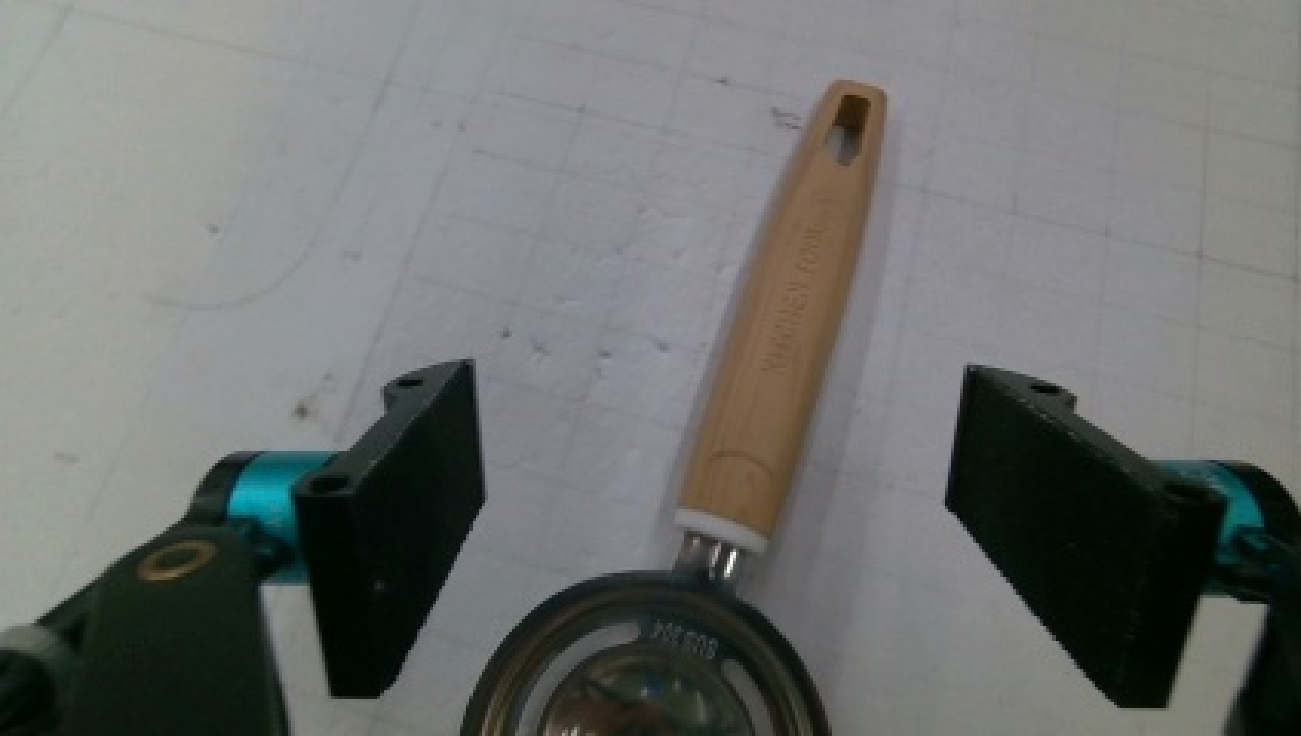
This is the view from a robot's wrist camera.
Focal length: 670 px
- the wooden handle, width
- Roughly 2.2 centimetres.
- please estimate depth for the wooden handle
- Roughly 14.4 centimetres.
